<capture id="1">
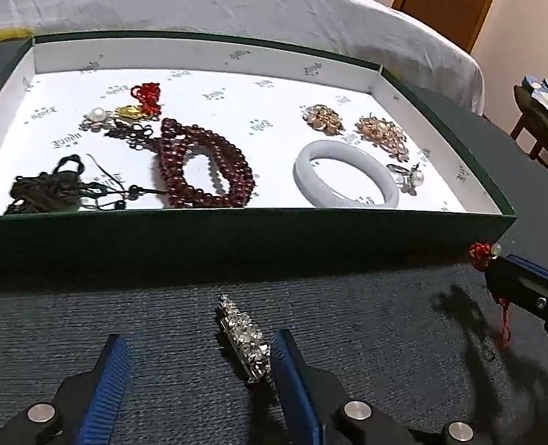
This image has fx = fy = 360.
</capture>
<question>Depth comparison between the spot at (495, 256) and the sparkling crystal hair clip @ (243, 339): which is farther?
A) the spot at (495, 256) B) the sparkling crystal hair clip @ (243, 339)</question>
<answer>A)</answer>
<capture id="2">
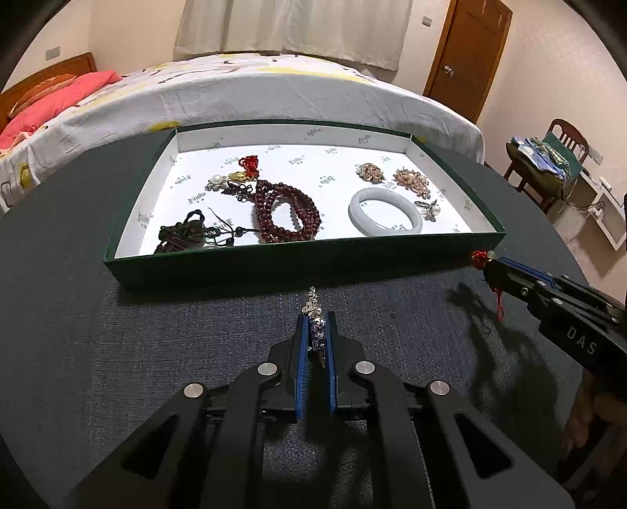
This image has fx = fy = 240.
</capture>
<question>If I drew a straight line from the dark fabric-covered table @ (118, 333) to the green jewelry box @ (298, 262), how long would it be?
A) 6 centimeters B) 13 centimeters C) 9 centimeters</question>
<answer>B)</answer>
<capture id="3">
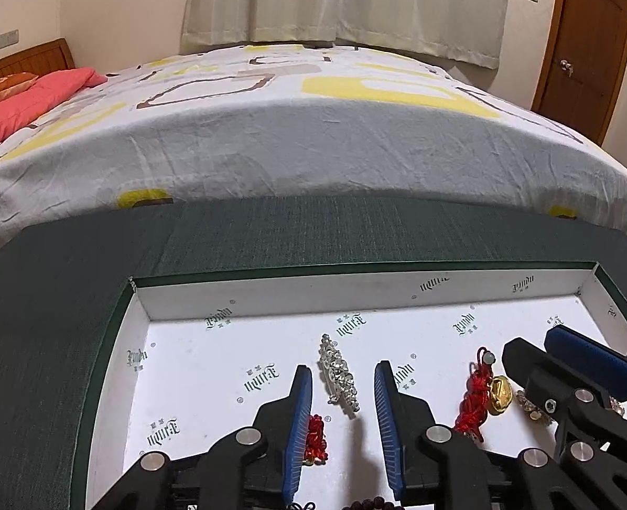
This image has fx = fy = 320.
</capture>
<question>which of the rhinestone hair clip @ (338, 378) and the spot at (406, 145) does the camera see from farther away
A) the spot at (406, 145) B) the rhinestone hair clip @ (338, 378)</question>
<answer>A)</answer>
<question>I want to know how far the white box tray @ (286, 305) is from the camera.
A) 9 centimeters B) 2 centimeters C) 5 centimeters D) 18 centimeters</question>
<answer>D)</answer>
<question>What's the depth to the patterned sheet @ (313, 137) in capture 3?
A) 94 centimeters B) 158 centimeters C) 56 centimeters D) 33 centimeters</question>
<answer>D)</answer>
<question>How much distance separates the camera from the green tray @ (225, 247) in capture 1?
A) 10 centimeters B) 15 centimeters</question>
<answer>B)</answer>
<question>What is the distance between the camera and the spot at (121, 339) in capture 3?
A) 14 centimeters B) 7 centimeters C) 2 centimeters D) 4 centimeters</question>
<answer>A)</answer>
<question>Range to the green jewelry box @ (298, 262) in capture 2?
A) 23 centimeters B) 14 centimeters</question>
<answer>B)</answer>
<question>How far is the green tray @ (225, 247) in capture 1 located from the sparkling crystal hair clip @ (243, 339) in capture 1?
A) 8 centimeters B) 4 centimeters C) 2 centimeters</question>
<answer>B)</answer>
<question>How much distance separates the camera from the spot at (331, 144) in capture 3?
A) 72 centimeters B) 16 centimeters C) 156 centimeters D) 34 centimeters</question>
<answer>D)</answer>
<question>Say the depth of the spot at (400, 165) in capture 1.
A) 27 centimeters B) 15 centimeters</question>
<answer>A)</answer>
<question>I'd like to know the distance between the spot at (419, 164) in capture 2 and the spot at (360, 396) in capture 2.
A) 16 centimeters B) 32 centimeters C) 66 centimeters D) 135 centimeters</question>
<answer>B)</answer>
